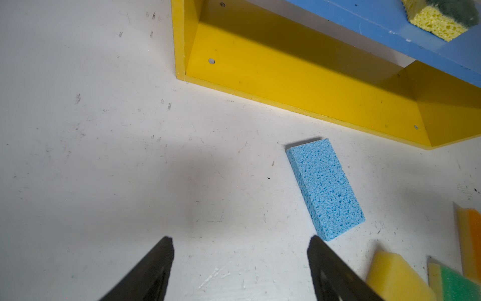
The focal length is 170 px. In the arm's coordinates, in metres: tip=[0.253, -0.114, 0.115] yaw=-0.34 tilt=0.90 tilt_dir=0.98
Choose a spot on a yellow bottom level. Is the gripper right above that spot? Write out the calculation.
Yellow bottom level: at (299, 78)
Spot straight below the gripper: (210, 232)
Gap right in the picture ≈ 0.139 m
Gap up in the picture ≈ 0.227 m
Picture right, in the arm's axes = (cos(yaw), sin(yaw)) = (cos(-0.34), sin(-0.34)) = (0.943, -0.333)
Picture up, in the arm's axes = (-sin(yaw), cos(yaw)) = (0.333, 0.943)
Move = gap right × picture right + gap up × picture up = 0.139 × (0.943, -0.333) + 0.227 × (0.333, 0.943) = (0.207, 0.168) m
Goal = tip + move = (0.253, -0.114) + (0.207, 0.168) = (0.460, 0.054) m
Distance to move = √(0.207² + 0.168²) = 0.267 m
Lined up (within 0.02 m)? 0.267 ≥ 0.02, so no
